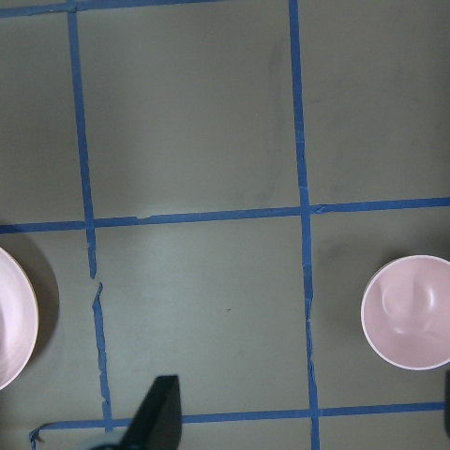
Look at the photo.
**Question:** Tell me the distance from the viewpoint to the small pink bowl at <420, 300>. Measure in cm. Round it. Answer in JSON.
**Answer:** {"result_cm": 50}

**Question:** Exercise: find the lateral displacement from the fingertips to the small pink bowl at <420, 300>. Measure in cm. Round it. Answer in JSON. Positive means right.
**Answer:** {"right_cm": 15}

